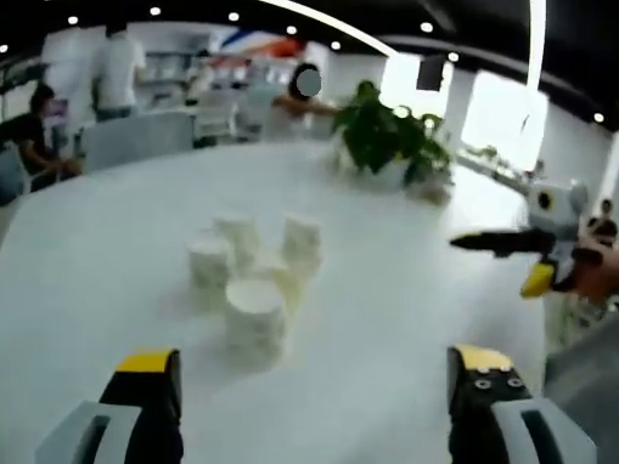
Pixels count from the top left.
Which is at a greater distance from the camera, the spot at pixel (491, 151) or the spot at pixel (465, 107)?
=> the spot at pixel (465, 107)
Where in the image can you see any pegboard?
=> I can't see the pegboard here.
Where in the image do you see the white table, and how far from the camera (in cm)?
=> (378, 344), 28.3 cm
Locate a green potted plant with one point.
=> (383, 137)
